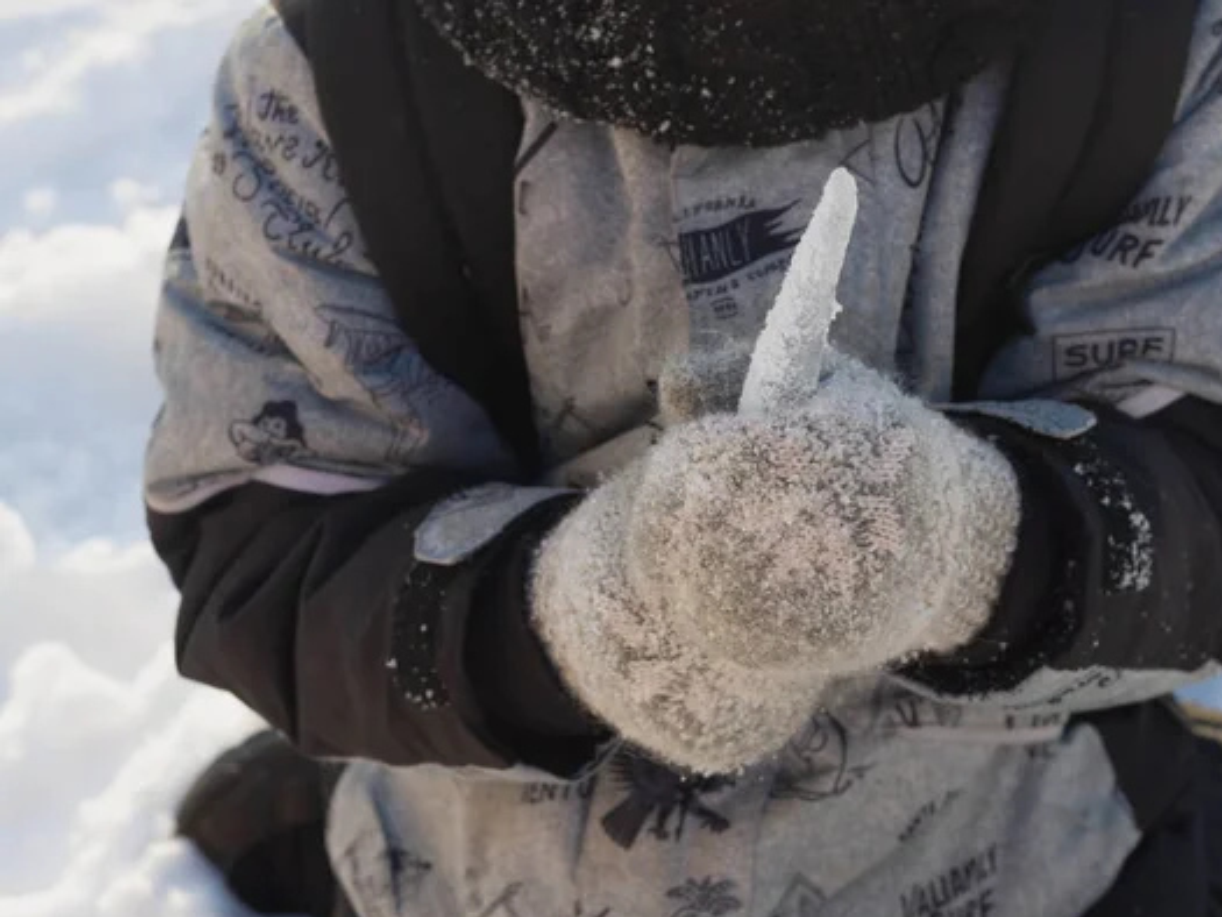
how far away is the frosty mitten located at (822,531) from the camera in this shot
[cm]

98.6 cm

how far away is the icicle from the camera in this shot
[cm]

97.2 cm

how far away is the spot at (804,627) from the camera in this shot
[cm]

99.1 cm

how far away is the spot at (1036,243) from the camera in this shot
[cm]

122.6 cm

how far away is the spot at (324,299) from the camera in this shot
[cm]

122.1 cm

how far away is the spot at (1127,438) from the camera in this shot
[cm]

118.9 cm

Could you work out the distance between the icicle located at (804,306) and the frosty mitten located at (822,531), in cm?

9.1 cm

